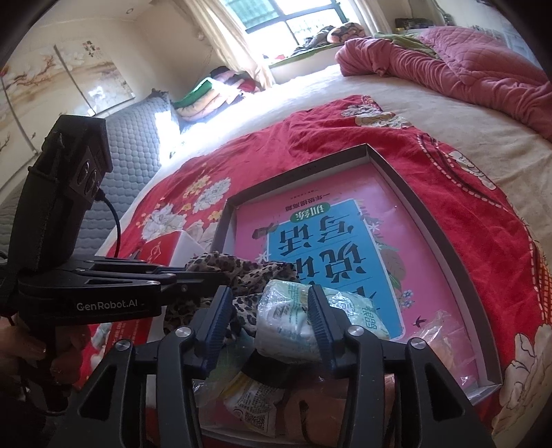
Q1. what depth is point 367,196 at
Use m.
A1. About 0.228 m

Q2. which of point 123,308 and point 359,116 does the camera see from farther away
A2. Point 359,116

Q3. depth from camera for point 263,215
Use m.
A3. About 0.293 m

